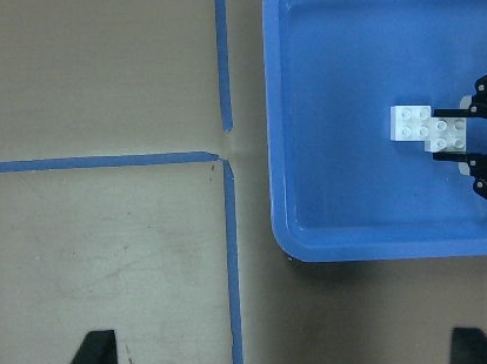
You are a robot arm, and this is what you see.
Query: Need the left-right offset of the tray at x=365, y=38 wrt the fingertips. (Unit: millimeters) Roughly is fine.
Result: 102mm right
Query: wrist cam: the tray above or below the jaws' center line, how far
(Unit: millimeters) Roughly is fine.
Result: 115mm up
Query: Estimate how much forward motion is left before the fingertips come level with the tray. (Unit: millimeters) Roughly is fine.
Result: 370mm
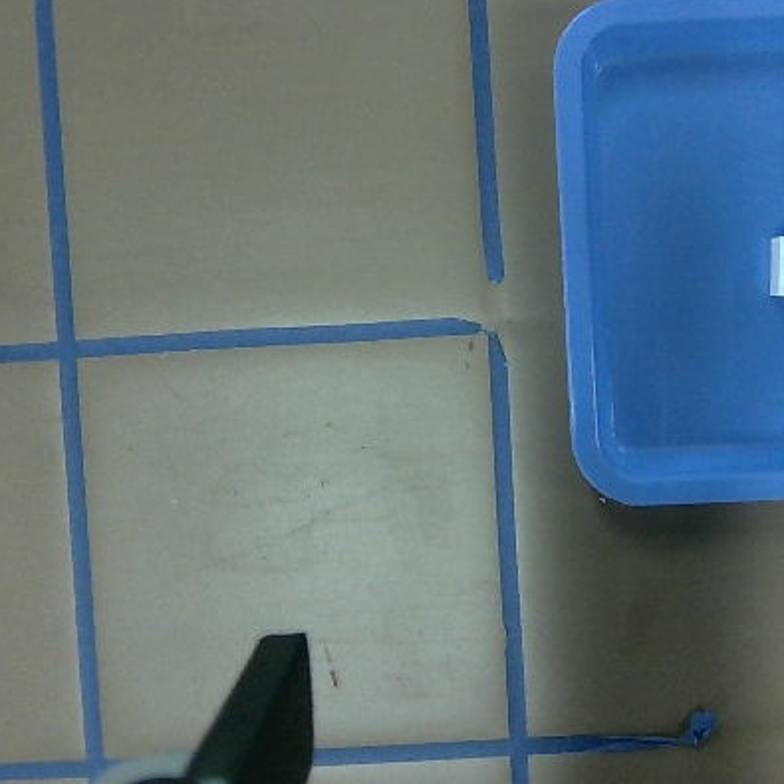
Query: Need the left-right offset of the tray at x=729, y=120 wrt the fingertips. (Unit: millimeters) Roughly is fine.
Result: 101mm right
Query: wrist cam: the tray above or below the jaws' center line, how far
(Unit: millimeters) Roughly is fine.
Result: 126mm up
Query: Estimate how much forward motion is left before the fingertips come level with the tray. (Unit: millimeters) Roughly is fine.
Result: 365mm
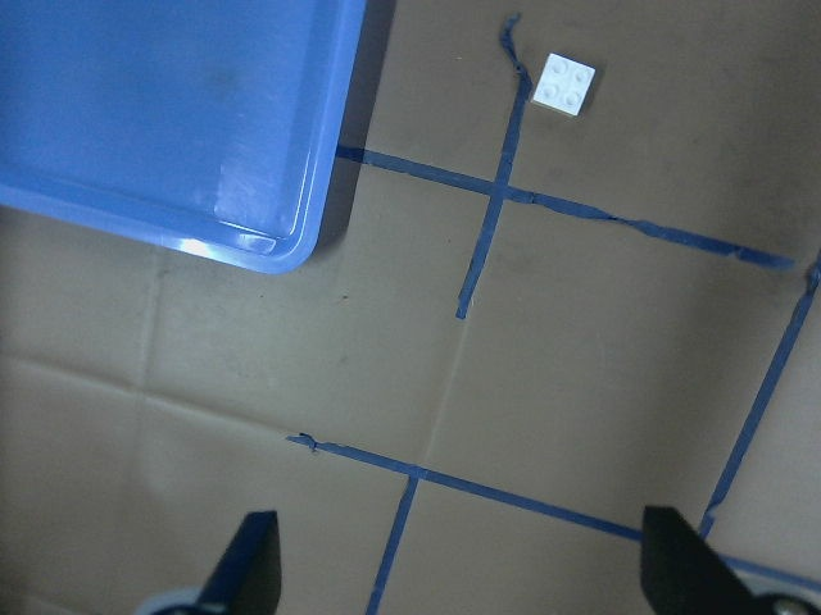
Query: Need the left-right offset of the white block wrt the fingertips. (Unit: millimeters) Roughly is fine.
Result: 90mm right
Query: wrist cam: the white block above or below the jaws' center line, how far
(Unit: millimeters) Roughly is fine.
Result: 189mm up
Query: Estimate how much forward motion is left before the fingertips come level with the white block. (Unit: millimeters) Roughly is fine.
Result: 257mm
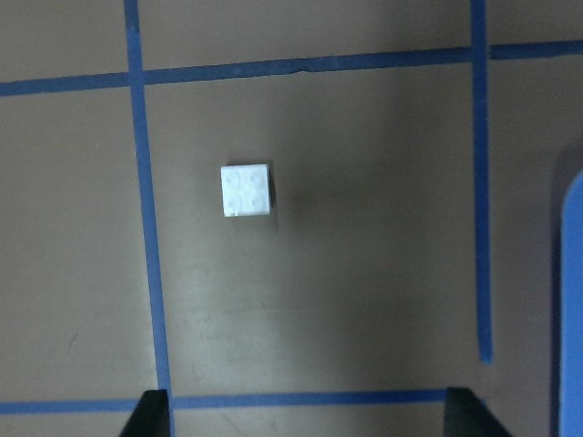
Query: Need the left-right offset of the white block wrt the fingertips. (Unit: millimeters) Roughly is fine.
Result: 33mm left
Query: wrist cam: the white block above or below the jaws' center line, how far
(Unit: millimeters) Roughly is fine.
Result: 76mm up
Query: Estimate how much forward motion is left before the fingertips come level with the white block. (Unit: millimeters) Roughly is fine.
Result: 167mm
